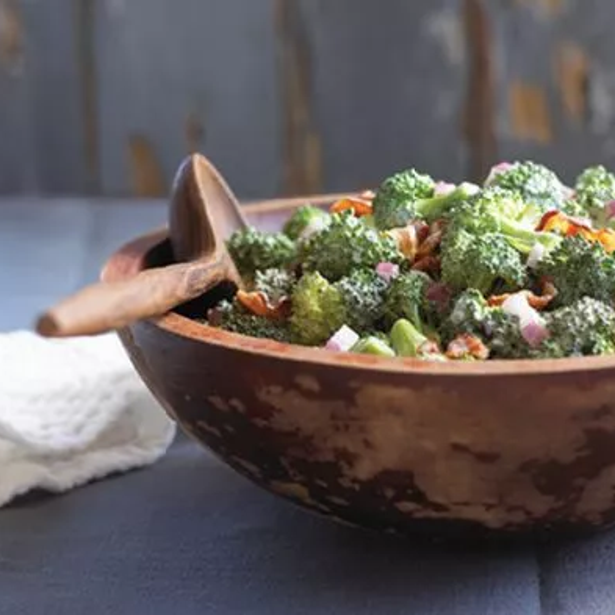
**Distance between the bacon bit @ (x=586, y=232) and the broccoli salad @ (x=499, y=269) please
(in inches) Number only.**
1.9

